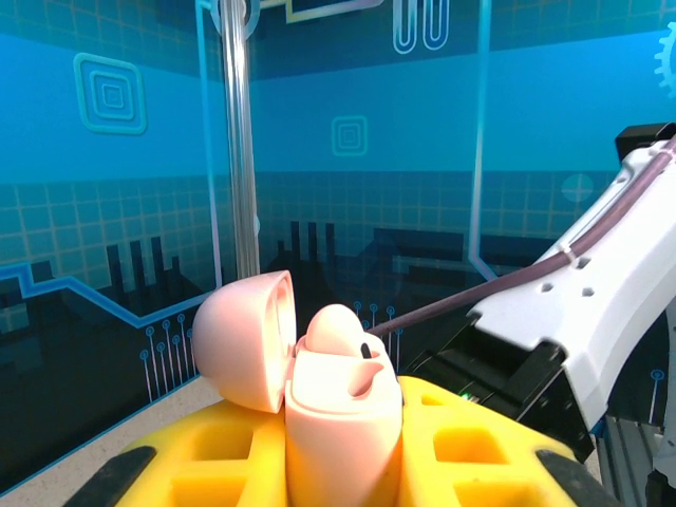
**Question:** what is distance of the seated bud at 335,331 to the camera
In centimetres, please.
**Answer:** 8.8 centimetres.

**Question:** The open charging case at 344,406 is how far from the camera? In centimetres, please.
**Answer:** 6.4 centimetres.

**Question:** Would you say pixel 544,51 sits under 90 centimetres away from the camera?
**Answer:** Yes.

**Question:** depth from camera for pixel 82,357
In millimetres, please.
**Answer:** 646 millimetres.

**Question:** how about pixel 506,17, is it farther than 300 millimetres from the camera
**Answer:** Yes.

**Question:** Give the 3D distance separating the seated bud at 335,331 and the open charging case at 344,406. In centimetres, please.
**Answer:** 2.6 centimetres.

